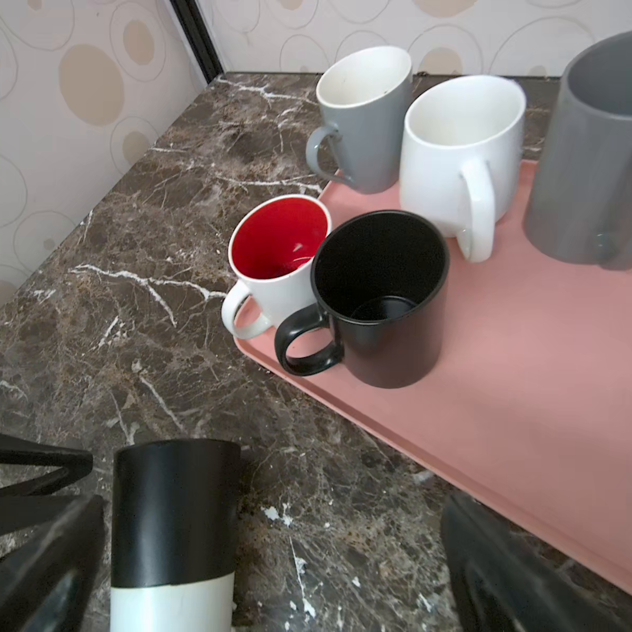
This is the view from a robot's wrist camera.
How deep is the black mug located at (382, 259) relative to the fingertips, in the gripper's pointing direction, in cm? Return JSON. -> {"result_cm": 18.5}
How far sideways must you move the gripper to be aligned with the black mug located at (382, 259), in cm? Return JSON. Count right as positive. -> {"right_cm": 8.4}
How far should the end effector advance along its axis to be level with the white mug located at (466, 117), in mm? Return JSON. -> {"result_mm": 262}
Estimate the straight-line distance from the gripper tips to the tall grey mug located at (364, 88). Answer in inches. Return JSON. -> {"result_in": 14.2}
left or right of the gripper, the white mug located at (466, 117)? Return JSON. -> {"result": "right"}
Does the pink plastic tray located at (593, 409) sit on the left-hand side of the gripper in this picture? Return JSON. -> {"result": false}
